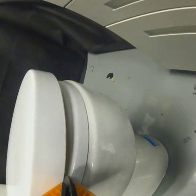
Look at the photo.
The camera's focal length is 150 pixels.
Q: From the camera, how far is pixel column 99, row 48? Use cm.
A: Close to 104.6cm.
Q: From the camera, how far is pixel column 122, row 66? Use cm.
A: Close to 77.6cm.
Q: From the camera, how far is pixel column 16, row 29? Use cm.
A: Close to 93.4cm.
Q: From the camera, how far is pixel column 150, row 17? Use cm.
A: Close to 25.8cm.
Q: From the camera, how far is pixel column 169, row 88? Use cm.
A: Close to 55.5cm.
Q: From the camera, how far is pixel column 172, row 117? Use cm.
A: Close to 51.2cm.
